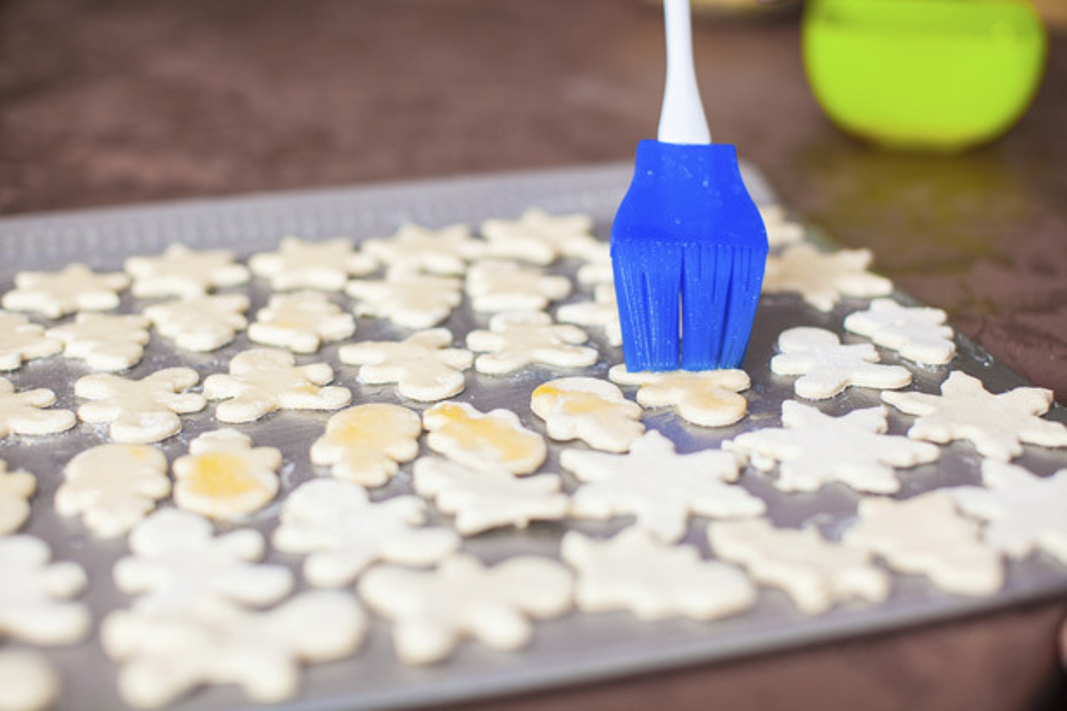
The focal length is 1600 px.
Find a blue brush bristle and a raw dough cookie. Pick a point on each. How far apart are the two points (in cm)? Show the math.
Blue brush bristle: at (688, 259), depth ≈ 48.0 cm
Raw dough cookie: at (467, 603), depth ≈ 39.3 cm
Gap across the image ≈ 10.9 cm
Depth gap = 48.0 − 39.3 = 8.7 cm
Total distance = √(gap across the image² + depth gap²) = √(10.9² + 8.7²) = 13.9 cm
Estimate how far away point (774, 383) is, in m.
0.50
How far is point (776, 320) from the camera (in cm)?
54.2
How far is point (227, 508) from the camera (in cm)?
43.1
